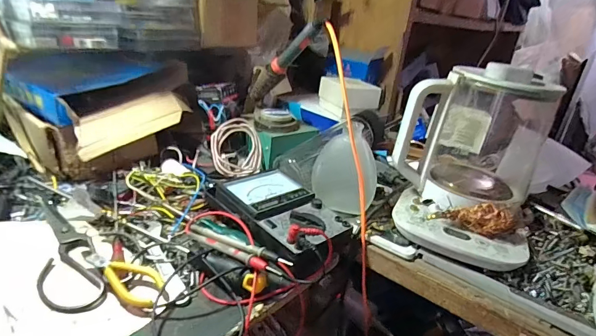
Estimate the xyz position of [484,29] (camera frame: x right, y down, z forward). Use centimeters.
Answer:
(71.9, -53.3, 143.7)

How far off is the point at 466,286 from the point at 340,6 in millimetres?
836

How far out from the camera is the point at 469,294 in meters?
0.43

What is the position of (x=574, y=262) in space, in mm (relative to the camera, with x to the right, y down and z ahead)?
(336, 115, 453)

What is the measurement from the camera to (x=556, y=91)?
452 millimetres

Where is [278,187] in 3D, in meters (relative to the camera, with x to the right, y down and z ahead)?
(-0.028, 0.028, 0.536)

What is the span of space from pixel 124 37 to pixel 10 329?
1.278 ft

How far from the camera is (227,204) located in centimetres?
49.4

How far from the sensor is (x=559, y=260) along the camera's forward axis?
0.46 metres

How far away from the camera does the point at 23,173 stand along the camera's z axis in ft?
1.78

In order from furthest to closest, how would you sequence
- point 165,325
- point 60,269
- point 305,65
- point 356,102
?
point 305,65, point 356,102, point 60,269, point 165,325

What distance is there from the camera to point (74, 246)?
17.25 inches

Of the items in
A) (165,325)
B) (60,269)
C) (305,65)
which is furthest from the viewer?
(305,65)

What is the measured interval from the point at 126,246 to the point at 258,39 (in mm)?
457

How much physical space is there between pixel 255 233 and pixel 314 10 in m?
0.68

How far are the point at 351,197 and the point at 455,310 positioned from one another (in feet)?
0.63

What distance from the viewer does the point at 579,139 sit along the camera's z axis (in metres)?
1.89

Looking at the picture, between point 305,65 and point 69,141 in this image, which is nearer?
point 69,141

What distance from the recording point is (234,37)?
0.67 meters

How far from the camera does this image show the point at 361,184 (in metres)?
0.49

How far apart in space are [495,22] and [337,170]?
4.073 feet

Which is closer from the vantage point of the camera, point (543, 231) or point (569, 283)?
point (569, 283)

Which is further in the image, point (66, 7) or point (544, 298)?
point (66, 7)
